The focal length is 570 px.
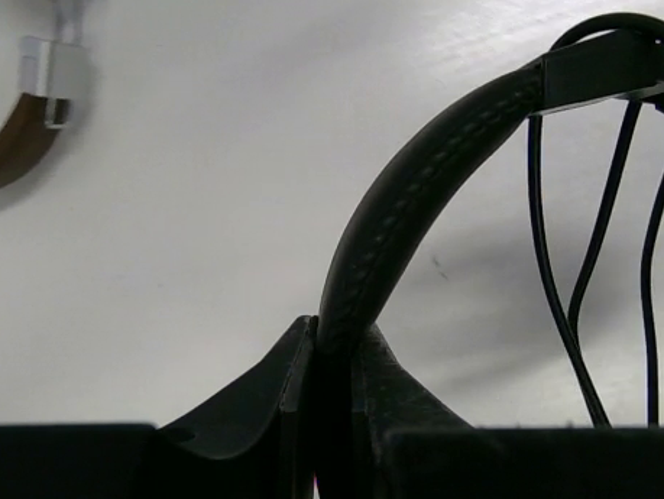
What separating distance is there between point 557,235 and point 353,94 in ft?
0.396

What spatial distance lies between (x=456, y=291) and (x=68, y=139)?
8.62 inches

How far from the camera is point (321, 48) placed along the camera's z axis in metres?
0.281

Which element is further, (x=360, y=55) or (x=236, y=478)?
(x=360, y=55)

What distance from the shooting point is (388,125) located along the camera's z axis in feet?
0.914

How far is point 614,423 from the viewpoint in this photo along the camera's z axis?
272 millimetres

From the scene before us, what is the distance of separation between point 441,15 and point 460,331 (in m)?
0.154

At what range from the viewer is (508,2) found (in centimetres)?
26.4

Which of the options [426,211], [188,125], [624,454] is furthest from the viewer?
[188,125]

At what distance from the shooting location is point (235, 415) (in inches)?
3.23

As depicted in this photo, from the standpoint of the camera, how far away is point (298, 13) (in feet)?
0.924

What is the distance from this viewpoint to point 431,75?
273 mm

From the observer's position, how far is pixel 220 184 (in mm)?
296

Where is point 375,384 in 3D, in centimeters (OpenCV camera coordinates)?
(0.7, 2.3, 9.4)

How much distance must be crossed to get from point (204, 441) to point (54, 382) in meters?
0.298

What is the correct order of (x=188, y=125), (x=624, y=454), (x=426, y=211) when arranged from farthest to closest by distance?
1. (x=188, y=125)
2. (x=426, y=211)
3. (x=624, y=454)

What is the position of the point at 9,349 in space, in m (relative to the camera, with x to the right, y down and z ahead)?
(-0.184, 0.057, 0.327)

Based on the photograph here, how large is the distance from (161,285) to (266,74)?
0.406 ft

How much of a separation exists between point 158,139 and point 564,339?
0.228 m

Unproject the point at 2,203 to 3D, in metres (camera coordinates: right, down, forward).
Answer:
(-0.181, -0.025, 0.319)

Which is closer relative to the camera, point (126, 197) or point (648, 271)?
point (648, 271)

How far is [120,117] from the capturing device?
302mm

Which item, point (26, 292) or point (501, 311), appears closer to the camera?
point (501, 311)
